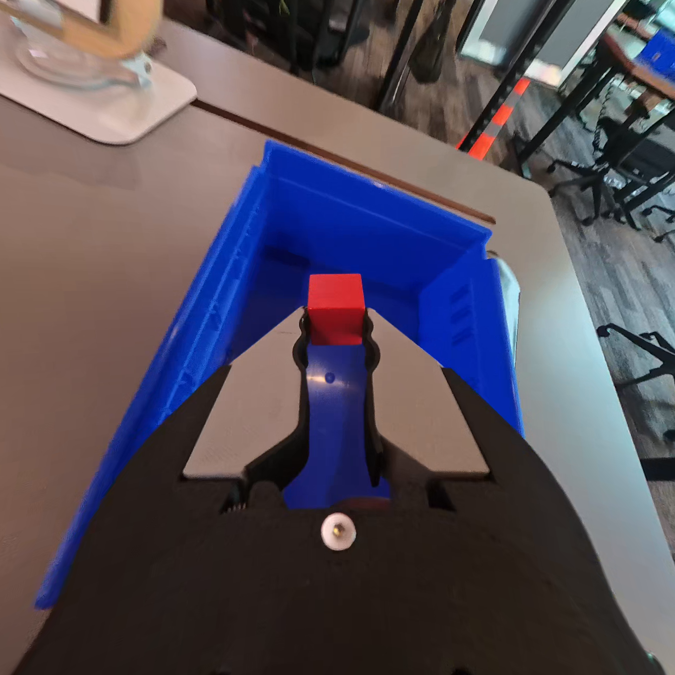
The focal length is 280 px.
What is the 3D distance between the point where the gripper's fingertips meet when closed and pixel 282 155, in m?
0.157

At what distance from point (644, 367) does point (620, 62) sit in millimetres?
1845

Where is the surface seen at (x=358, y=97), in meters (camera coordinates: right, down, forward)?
(0.151, -1.702, 2.009)

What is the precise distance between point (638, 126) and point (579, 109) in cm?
191.0

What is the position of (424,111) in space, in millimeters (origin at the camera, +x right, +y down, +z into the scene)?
(684, -1783, 2235)

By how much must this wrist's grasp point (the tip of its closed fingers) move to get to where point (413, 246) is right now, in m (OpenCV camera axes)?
(0.077, -0.077, 0.132)

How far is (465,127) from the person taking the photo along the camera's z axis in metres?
2.351

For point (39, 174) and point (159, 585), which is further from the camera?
point (39, 174)

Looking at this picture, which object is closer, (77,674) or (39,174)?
(77,674)

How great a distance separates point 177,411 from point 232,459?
2.4 centimetres

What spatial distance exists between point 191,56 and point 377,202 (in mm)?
402

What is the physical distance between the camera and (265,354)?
100 mm

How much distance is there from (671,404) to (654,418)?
238mm

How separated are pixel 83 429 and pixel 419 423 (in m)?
0.234

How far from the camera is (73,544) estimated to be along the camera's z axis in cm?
10.2

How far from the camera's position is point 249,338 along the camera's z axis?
0.257 metres

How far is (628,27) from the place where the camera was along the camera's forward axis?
229.3 cm

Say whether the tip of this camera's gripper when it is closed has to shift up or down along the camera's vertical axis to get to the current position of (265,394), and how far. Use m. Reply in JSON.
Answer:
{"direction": "down", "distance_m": 0.031}

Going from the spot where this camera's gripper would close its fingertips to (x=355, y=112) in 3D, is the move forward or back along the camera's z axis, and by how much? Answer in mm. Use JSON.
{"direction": "forward", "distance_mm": 321}

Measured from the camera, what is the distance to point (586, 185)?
7.566 ft

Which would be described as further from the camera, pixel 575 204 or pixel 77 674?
pixel 575 204

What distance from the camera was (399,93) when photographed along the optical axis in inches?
82.81

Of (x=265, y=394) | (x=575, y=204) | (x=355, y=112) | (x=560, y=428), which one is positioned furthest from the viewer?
(x=575, y=204)

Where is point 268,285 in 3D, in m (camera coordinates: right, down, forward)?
(-0.069, -0.052, 0.285)

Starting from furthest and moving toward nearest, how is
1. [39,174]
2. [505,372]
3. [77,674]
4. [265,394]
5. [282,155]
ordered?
[39,174], [282,155], [505,372], [265,394], [77,674]

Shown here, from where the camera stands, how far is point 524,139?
2617 millimetres

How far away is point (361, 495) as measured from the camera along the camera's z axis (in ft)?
0.758
